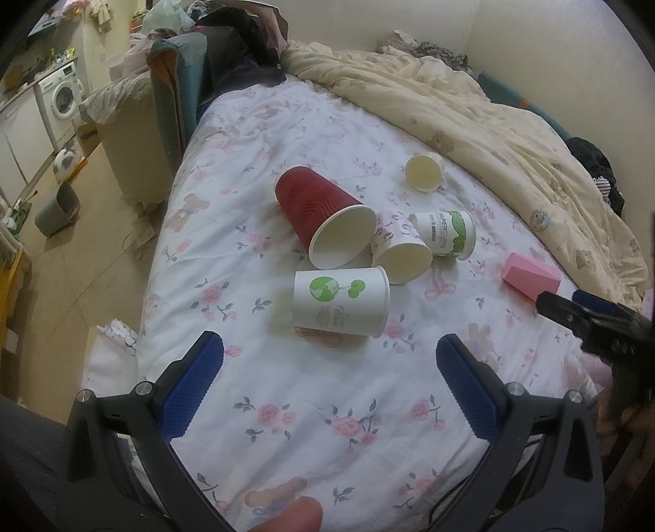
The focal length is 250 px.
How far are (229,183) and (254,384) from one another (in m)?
0.267

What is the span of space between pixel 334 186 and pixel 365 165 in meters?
0.195

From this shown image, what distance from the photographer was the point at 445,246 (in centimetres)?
30.2

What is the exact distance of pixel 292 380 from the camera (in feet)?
0.689

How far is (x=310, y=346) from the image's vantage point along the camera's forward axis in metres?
0.236

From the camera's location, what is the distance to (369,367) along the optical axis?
0.775 ft

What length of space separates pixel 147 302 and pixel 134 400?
203 millimetres

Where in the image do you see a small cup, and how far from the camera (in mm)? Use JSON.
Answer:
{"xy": [425, 172], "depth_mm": 408}

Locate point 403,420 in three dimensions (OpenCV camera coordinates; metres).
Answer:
(0.073, 0.154, 0.206)

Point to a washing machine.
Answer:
[61, 98]

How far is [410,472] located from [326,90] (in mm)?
899

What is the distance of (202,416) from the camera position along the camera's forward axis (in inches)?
6.31

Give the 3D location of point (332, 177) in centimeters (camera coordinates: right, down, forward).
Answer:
(0.5, -14.1, 39.8)

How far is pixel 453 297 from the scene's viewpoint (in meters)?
0.305

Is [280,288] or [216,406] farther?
[280,288]

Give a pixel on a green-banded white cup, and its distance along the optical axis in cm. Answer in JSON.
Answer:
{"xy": [446, 233], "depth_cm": 29.6}

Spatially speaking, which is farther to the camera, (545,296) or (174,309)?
(174,309)

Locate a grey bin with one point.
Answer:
(57, 206)

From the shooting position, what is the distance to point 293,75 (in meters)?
0.735

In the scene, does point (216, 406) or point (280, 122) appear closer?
point (216, 406)

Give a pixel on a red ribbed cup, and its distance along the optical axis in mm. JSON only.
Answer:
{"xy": [323, 216], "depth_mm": 241}

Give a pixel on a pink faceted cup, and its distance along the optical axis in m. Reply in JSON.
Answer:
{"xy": [530, 276], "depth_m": 0.300}

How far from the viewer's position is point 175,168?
0.464m
